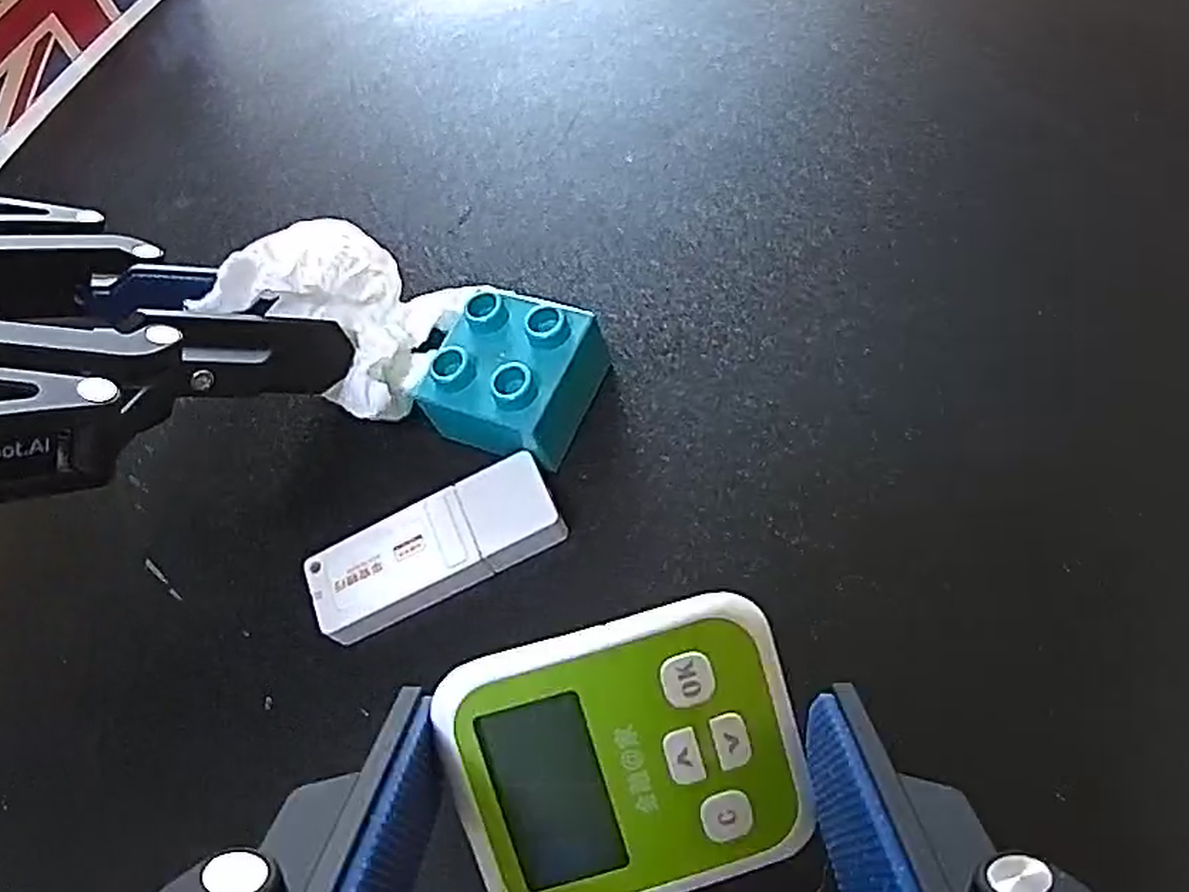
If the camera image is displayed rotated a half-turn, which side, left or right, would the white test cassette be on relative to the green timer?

right

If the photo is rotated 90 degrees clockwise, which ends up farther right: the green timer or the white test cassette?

the white test cassette

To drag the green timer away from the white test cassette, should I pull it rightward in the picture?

yes

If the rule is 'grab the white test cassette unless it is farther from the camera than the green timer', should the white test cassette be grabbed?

no

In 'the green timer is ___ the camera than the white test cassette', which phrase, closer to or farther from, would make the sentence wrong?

farther from

